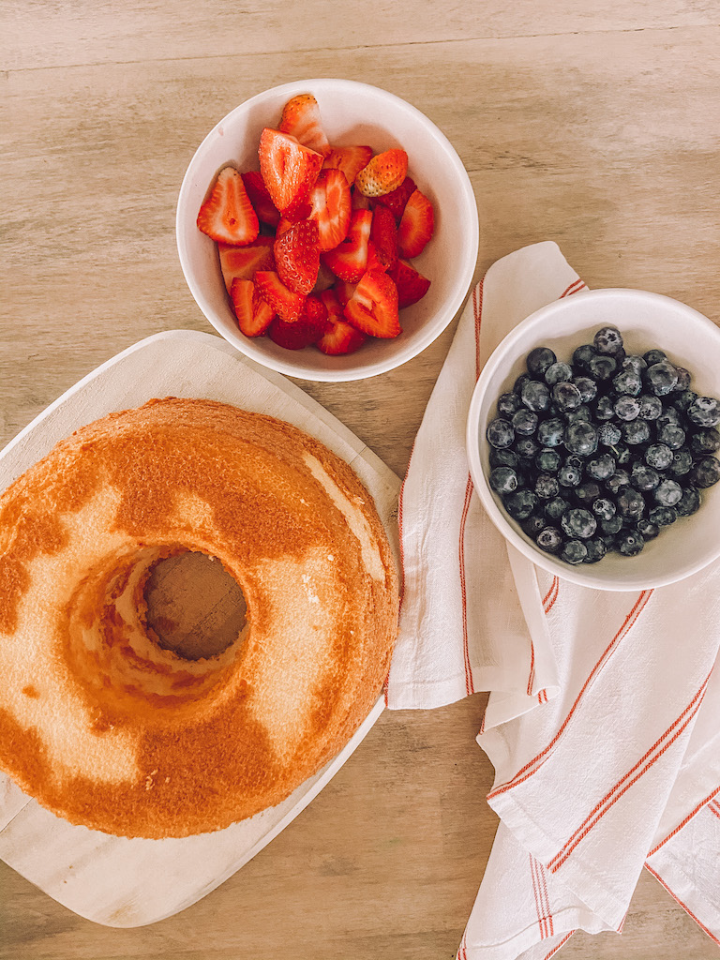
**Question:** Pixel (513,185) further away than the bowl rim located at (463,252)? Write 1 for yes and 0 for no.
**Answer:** 1

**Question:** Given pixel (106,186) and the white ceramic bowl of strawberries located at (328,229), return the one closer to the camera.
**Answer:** the white ceramic bowl of strawberries located at (328,229)

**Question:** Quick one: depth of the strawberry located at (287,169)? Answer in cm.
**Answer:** 42.9 centimetres

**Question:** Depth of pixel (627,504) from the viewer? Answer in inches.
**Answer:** 17.0 inches

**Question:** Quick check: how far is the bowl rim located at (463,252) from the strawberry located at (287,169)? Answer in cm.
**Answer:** 9.6 centimetres

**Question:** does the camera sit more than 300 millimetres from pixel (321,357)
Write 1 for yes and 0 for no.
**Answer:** 1

